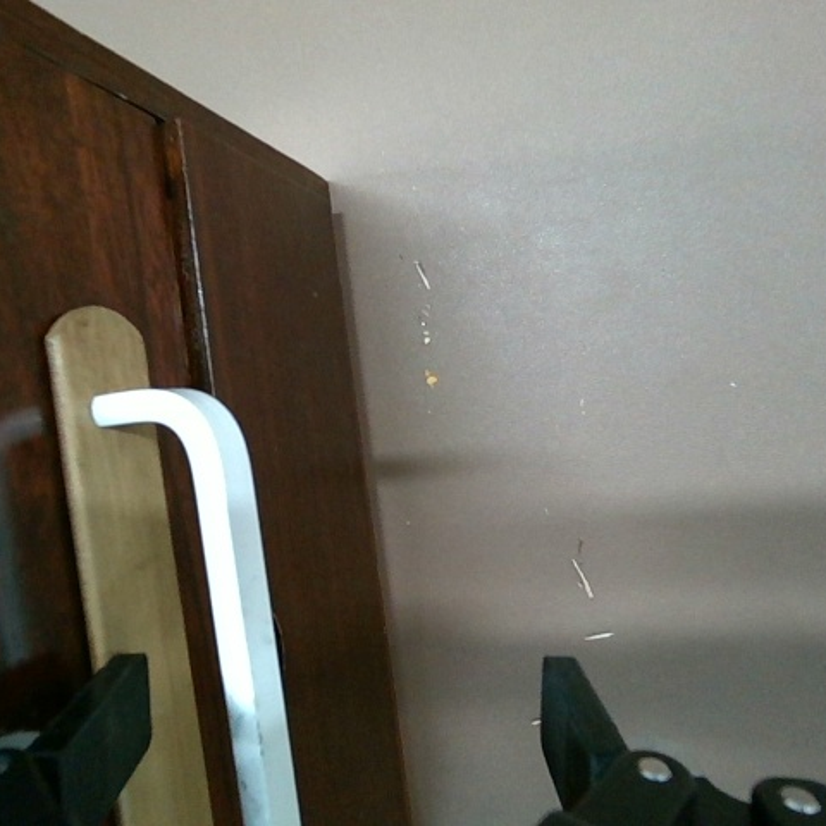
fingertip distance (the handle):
0.070 meters
